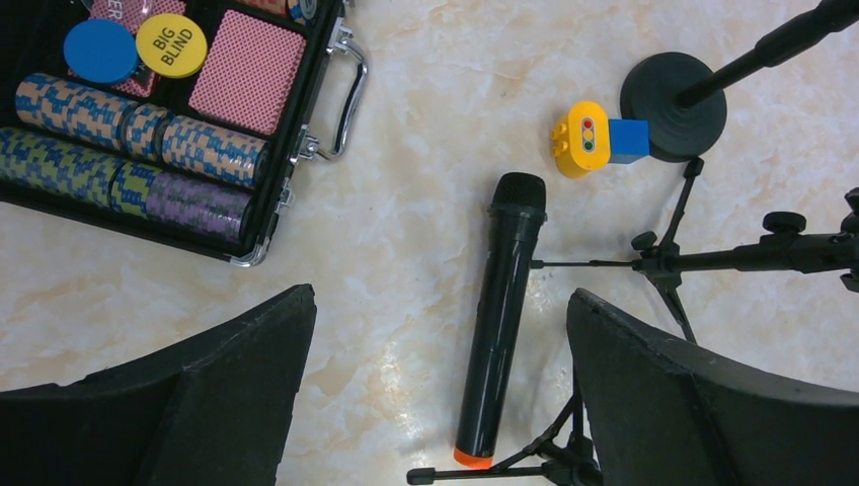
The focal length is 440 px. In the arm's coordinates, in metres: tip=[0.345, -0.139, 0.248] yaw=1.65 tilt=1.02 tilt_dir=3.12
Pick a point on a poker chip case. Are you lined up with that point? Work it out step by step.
Poker chip case: at (159, 159)
Where the gripper would land, going straight down: (395, 305)
Error right in the picture: about -0.182 m
Error up in the picture: about 0.108 m
Picture right, in the arm's axes = (cos(yaw), sin(yaw)) = (cos(1.65), sin(1.65)) = (-0.079, 0.997)
Picture up, in the arm's axes = (-sin(yaw), cos(yaw)) = (-0.997, -0.079)
Move = error right * picture right + error up * picture up = -0.182 * (-0.079, 0.997) + 0.108 * (-0.997, -0.079) = (-0.093, -0.190) m
New position = tip + move = (0.345, -0.139) + (-0.093, -0.190) = (0.252, -0.329) m
Distance to move = sqrt((-0.093)^2 + (-0.190)^2) = 0.212 m
Lined up (within 0.02 m)? 0.212 >= 0.02, so no
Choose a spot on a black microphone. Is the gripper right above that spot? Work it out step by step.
Black microphone: at (517, 210)
Where the gripper would land, going straight down: (395, 305)
Error right in the picture: about 0.093 m
Error up in the picture: about 0.075 m
Picture right, in the arm's axes = (cos(yaw), sin(yaw)) = (cos(1.65), sin(1.65)) = (-0.079, 0.997)
Picture up, in the arm's axes = (-sin(yaw), cos(yaw)) = (-0.997, -0.079)
Move = error right * picture right + error up * picture up = 0.093 * (-0.079, 0.997) + 0.075 * (-0.997, -0.079) = (-0.082, 0.087) m
New position = tip + move = (0.345, -0.139) + (-0.082, 0.087) = (0.263, -0.052) m
Distance to move = sqrt((-0.082)^2 + 0.087^2) = 0.120 m
Lined up (within 0.02 m)? 0.120 >= 0.02, so no
